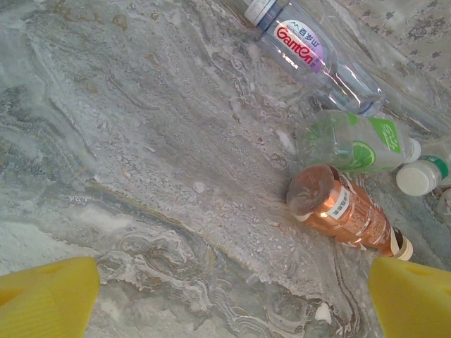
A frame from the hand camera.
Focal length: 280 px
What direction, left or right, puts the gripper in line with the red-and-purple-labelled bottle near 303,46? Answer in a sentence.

That's right.

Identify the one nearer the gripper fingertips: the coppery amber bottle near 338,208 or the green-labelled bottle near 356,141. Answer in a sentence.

The coppery amber bottle is the nearer one.

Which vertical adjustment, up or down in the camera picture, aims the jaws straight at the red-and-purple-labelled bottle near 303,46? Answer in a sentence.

Go up to aim at the red-and-purple-labelled bottle near 303,46.

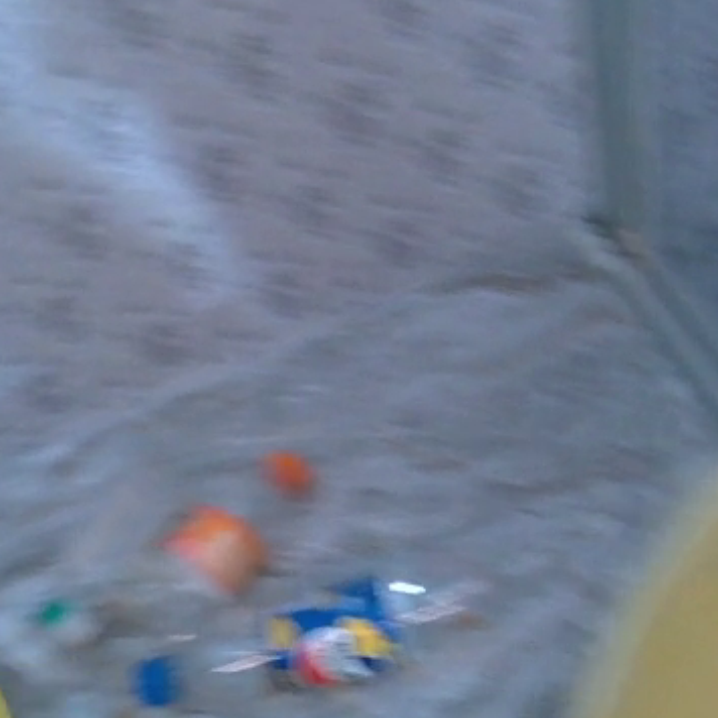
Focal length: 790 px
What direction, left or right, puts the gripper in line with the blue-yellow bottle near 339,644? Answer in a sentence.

That's left.

